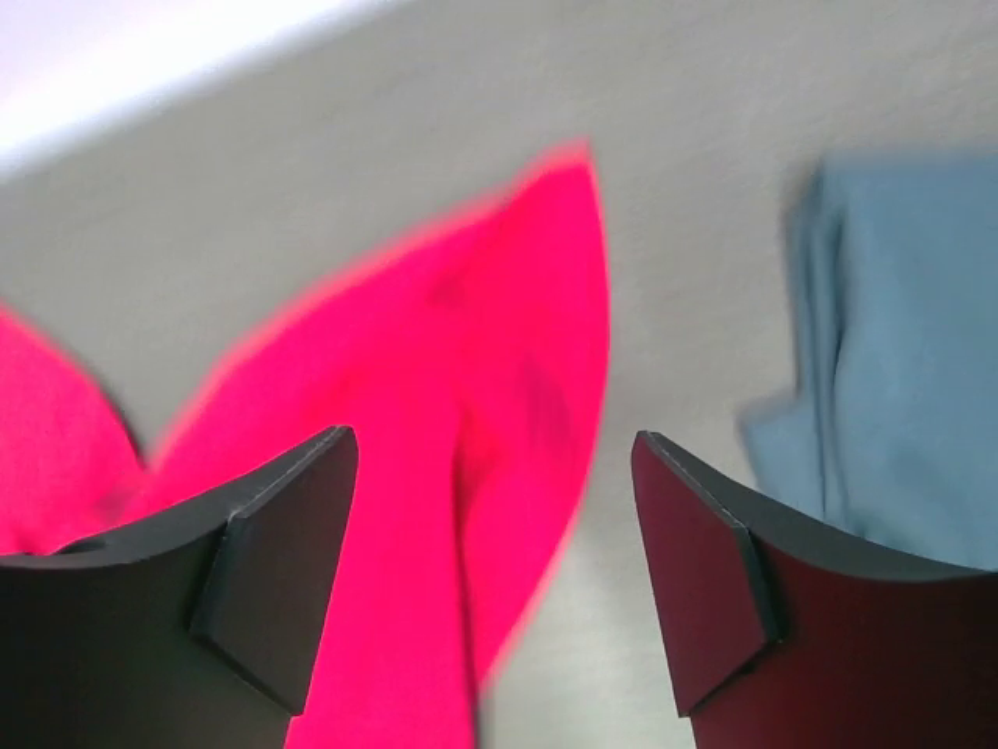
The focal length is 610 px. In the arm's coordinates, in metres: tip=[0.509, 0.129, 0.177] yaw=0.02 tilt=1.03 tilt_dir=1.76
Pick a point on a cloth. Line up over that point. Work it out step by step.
Cloth: pixel (459, 350)
Where the gripper would land: (578, 452)
Gap right in the image ≈ -0.057 m
Gap up in the image ≈ 0.050 m
Image right, in the arm's axes = (cos(yaw), sin(yaw)) = (cos(0.02), sin(0.02)) = (1.000, 0.020)
Image up, in the arm's axes = (-sin(yaw), cos(yaw)) = (-0.020, 1.000)
Move = gap right · image right + gap up · image up = -0.057 · (1.000, 0.020) + 0.050 · (-0.020, 1.000) = (-0.058, 0.049) m
Goal = tip + move = (0.509, 0.129) + (-0.058, 0.049) = (0.451, 0.178) m
Length of the move = √((-0.058)² + 0.049²) = 0.076 m
Lined up already (within 0.02 m)? 0.076 ≥ 0.02, so no
